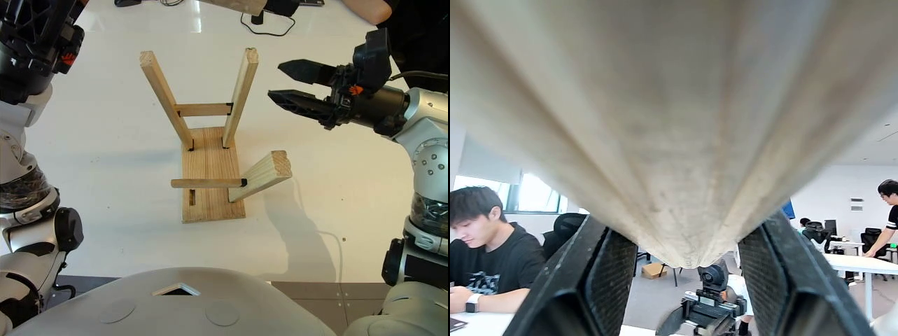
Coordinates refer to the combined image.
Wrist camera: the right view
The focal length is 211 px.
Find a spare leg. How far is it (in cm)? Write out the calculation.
Pixel: (675, 126)
Endpoints: (469, 133), (863, 133)
Apparent span = 863 - 469 = 394 px
True span ≈ 7.7 cm
Distance = focal length * true span / apparent span = 211 * 7.7 / 394 = 4.1 cm
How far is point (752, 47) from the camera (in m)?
0.03
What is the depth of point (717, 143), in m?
0.04
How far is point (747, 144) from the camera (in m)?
0.04
